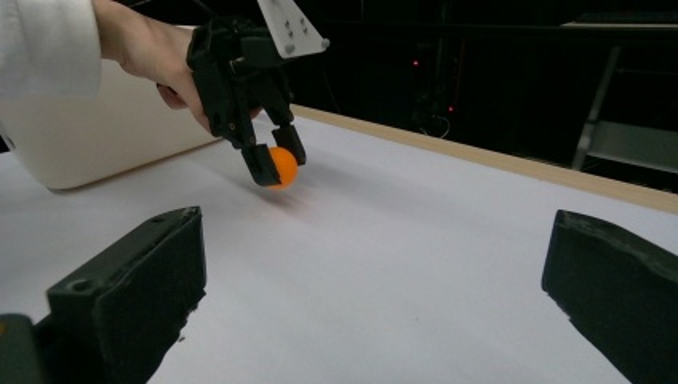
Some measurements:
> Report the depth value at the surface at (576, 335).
approximately 8.0 inches
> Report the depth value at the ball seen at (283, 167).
approximately 12.5 inches
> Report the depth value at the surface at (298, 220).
approximately 12.8 inches
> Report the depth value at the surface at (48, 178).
approximately 14.8 inches
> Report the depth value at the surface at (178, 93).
approximately 12.6 inches
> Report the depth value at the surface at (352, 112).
approximately 64.6 inches
